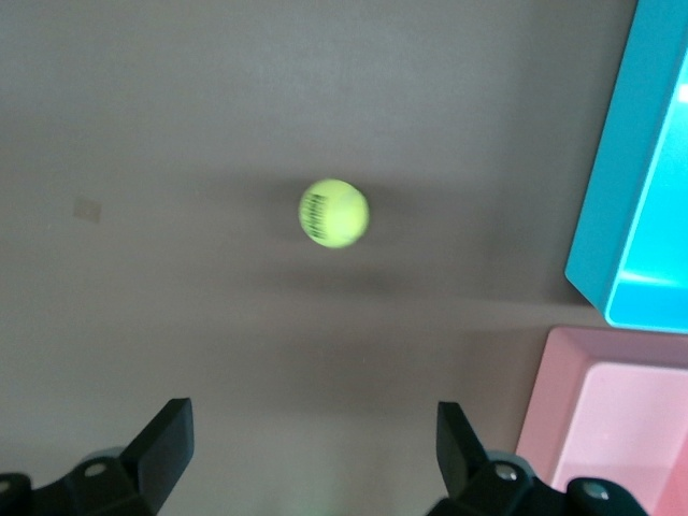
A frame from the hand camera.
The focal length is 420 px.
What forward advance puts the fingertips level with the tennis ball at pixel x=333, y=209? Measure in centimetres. 23.6 cm
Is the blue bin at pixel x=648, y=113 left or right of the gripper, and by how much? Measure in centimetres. 27.5 cm right
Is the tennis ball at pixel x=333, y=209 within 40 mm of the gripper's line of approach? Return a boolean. False
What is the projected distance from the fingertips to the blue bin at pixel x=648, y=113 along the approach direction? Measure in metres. 0.212 m
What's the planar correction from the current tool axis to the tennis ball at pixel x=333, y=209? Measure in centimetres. 0.1 cm right, 8.0 cm up
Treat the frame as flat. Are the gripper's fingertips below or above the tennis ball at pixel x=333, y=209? Below
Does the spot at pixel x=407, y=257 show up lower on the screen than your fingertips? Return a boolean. False
